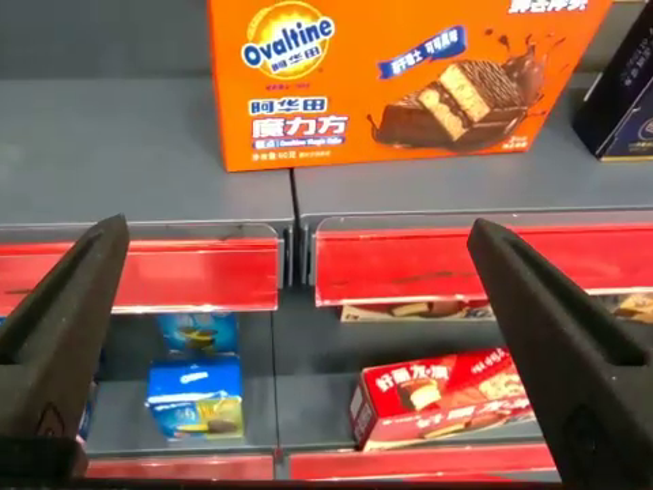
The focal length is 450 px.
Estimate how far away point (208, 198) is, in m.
0.252
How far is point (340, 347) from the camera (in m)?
0.631
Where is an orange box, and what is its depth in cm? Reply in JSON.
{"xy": [395, 82], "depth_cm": 23.5}
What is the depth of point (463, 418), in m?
0.513
